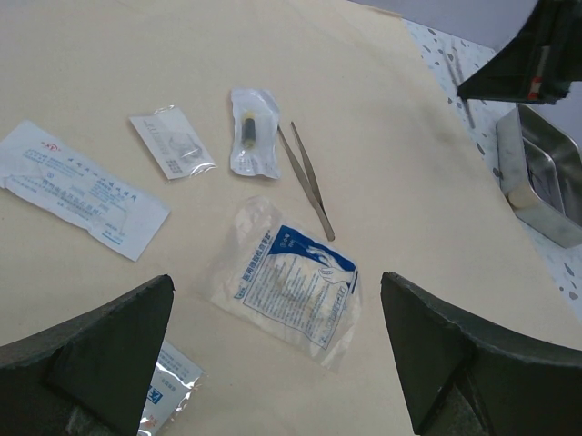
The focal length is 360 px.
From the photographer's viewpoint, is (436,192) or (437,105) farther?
(437,105)

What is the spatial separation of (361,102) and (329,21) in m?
0.155

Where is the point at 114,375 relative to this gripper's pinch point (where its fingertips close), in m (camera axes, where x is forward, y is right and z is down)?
(-0.051, -0.043, 0.019)

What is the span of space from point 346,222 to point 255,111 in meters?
0.144

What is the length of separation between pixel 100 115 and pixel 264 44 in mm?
222

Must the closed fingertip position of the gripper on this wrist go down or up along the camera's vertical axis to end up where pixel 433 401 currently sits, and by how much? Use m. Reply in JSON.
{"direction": "down", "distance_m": 0.026}

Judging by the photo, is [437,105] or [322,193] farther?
[437,105]

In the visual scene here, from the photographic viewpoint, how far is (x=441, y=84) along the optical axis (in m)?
0.597

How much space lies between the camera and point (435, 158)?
475 mm

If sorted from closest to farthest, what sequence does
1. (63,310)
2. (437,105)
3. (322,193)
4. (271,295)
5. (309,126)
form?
(63,310)
(271,295)
(322,193)
(309,126)
(437,105)

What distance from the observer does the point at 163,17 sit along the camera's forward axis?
0.366 m

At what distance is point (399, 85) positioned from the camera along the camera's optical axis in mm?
523

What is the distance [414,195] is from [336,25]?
0.289 m

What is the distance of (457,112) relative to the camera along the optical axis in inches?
22.71

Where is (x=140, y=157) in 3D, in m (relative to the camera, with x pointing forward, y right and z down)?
(0.282, -0.125, -0.051)

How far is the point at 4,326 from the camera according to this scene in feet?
0.644

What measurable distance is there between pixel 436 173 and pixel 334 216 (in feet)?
0.633

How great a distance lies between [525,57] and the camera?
1.171 feet

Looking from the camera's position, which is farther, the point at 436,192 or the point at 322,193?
the point at 436,192

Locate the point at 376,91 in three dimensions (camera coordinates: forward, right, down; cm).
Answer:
(48.7, 10.9, -17.9)

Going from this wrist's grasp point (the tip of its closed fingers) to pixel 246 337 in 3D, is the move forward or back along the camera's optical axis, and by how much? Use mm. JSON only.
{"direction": "forward", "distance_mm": 106}

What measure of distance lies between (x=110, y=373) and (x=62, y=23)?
339 mm

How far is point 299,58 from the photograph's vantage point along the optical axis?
44.1 centimetres

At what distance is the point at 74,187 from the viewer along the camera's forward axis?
0.240 meters

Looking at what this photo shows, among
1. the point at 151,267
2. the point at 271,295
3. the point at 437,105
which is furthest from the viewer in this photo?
the point at 437,105

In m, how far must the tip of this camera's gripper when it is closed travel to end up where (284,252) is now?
0.146

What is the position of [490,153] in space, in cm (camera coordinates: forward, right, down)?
(56.2, 30.9, -10.9)
